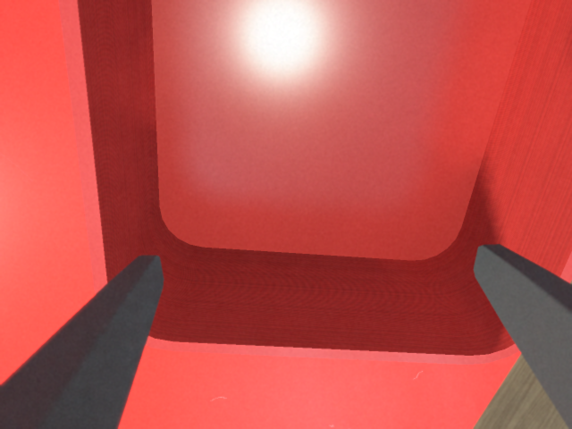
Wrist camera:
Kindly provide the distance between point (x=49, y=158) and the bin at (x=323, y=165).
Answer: 13.1 centimeters
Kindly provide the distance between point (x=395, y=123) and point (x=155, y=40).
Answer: 11.2 centimeters
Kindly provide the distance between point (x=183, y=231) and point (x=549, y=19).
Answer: 18.4 centimeters
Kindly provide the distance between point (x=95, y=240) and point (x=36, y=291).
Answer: 12.6 centimeters
